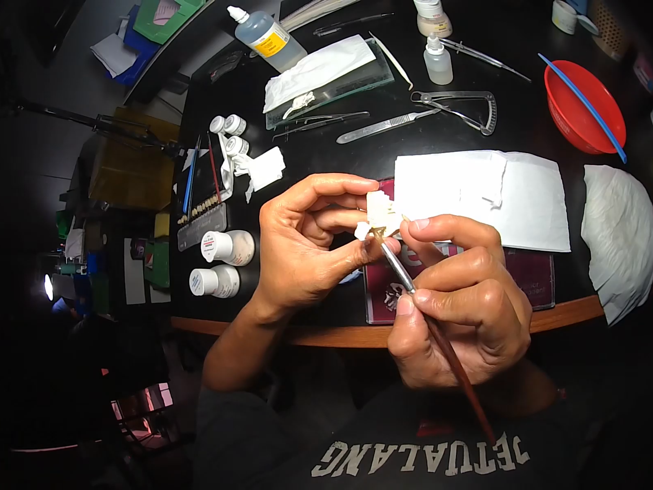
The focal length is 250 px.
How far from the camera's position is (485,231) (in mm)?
120

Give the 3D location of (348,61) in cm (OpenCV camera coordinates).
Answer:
(3.5, -26.0, 28.4)

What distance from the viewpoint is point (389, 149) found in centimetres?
26.0

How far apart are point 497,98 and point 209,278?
42.3 cm

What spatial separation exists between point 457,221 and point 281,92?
1.099 feet

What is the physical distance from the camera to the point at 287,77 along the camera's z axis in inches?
12.94

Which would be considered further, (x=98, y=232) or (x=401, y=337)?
(x=98, y=232)

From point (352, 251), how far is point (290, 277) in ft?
0.165

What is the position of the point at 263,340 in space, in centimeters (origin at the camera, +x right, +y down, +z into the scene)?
(-6.4, 9.8, 24.0)

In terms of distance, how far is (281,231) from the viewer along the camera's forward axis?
0.615 feet

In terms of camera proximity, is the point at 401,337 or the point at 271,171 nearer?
the point at 401,337

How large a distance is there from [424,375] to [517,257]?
14.9cm

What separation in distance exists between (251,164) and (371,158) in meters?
0.180

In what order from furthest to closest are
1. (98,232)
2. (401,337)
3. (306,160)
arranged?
(98,232) > (306,160) > (401,337)

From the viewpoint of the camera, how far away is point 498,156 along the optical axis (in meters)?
0.191

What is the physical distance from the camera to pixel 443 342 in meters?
0.124

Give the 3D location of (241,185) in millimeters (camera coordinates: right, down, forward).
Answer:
(-128, -92, 359)

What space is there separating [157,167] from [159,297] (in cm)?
57.8

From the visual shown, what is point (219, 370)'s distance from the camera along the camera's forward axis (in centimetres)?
27.0

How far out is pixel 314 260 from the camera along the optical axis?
0.183 metres

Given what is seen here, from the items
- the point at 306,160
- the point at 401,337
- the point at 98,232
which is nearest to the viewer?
the point at 401,337

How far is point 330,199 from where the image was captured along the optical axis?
0.656 ft
